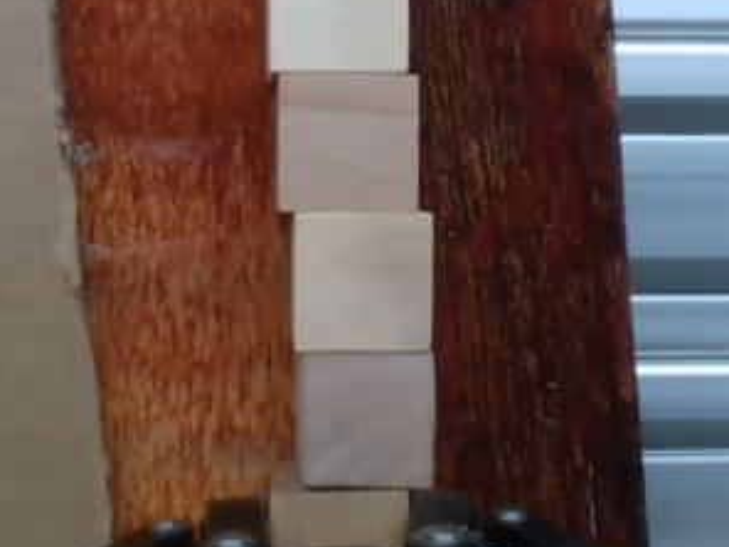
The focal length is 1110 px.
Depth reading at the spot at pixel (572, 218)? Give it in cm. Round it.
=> roughly 27 centimeters
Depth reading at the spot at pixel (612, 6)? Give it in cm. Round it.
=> roughly 27 centimeters
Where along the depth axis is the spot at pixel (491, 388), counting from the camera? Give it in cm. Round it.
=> roughly 27 centimeters
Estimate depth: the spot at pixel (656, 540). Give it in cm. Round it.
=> roughly 28 centimeters
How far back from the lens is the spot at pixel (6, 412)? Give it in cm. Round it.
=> roughly 25 centimeters
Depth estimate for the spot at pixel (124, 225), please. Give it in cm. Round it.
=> roughly 26 centimeters
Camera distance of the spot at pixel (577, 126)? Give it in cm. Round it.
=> roughly 27 centimeters
